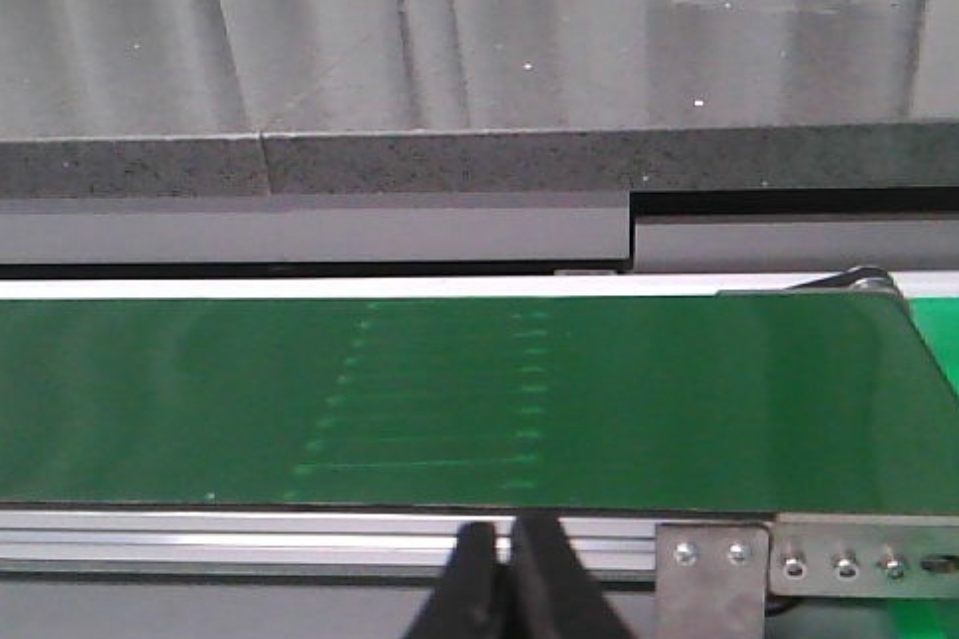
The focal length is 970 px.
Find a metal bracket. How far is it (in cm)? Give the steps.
Location: (711, 564)
Opposite edges: (656, 610), (763, 610)
Span in pixels = 763 − 656 = 107 px
Real span ≈ 3.3 cm
Distance = focal length × real span ÷ span in pixels = 970 × 3.3 ÷ 107 = 29.9 cm
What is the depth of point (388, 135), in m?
0.582
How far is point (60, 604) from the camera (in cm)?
39.2
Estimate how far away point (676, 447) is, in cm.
32.9
